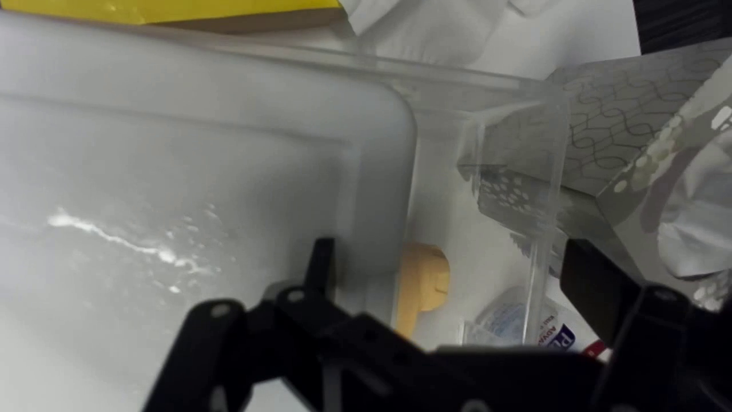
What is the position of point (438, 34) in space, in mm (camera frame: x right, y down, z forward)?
(45, -114, 275)

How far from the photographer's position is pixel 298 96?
0.144 meters

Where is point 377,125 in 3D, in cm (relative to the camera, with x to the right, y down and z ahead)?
(0.3, -2.9, 14.8)

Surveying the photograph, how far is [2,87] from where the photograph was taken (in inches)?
5.27

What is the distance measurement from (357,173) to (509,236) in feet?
0.722

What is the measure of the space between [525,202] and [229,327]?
0.186 m

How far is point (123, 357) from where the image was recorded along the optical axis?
15.4 cm

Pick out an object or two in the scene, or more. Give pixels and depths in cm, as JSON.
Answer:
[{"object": "lid", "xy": [171, 171], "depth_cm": 14.4}, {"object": "sanitizer bottle", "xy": [567, 334], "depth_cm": 27.6}]

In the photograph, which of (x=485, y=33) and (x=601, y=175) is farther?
(x=485, y=33)

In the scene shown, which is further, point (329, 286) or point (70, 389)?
point (70, 389)

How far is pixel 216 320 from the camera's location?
0.103 m

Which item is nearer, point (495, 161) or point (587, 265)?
point (587, 265)

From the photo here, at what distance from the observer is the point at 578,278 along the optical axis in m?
0.147

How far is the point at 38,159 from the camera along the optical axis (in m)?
0.139

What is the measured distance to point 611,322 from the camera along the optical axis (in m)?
0.129

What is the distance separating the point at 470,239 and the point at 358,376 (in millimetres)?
249

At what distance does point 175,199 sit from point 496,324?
0.849ft

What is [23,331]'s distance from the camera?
148 millimetres
